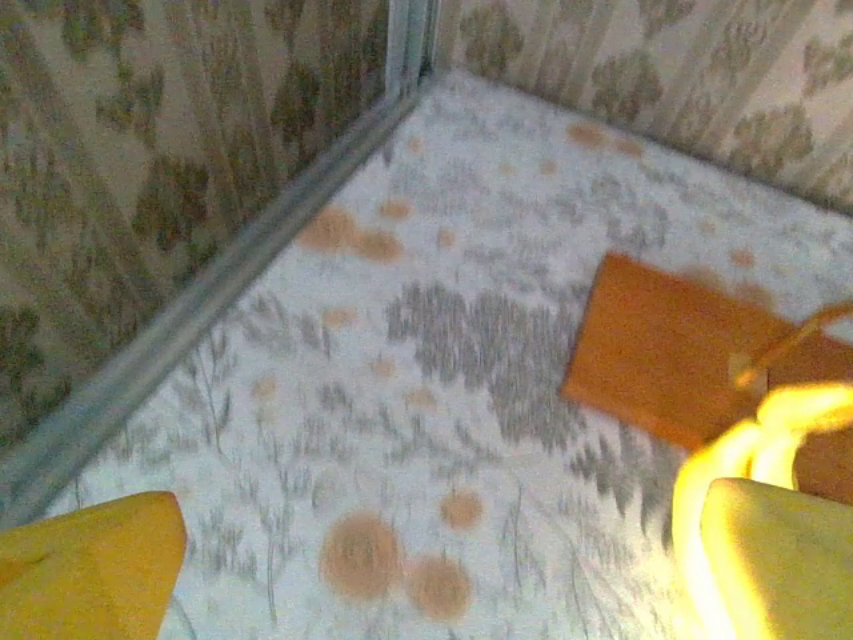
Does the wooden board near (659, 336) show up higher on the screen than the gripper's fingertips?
Yes
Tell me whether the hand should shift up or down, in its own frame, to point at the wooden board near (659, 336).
Down
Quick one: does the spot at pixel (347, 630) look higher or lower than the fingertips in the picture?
Lower
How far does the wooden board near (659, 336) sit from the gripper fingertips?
Roughly 279 millimeters
